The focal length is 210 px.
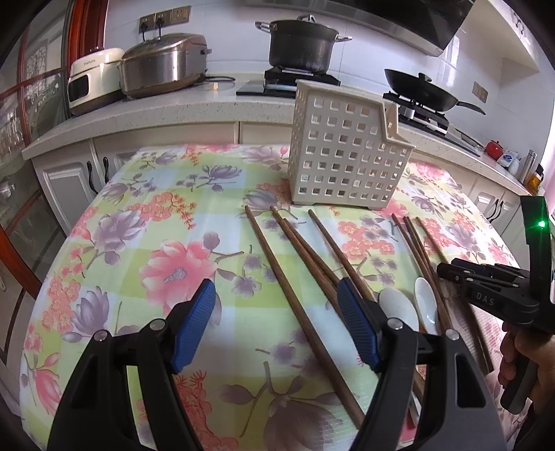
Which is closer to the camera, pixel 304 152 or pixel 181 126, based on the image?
pixel 304 152

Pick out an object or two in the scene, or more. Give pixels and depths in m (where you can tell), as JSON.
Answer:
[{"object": "stockpot", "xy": [301, 44], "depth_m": 0.416}, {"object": "rice cooker", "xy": [93, 81]}, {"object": "counter", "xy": [180, 111], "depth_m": 0.328}]

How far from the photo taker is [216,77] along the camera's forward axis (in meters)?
0.633

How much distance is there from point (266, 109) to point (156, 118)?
21.5 cm

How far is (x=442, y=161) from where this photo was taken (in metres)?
0.413

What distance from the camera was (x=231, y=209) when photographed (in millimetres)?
255

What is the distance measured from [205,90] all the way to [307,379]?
64.3cm

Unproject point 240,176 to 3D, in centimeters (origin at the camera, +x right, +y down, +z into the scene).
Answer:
(-5.4, -7.9, 31.3)

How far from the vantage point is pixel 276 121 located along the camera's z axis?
357 mm

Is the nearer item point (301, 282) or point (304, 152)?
point (301, 282)

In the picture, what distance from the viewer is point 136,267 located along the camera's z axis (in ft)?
0.581

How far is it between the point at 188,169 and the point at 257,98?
0.191m

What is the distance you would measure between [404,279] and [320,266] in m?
0.098

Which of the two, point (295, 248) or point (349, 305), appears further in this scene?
point (295, 248)

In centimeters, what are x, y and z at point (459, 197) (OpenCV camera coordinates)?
(45.2, -7.6, 38.1)

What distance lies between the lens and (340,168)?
23.6 cm

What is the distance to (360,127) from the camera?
0.658ft

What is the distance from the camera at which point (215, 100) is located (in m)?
0.333
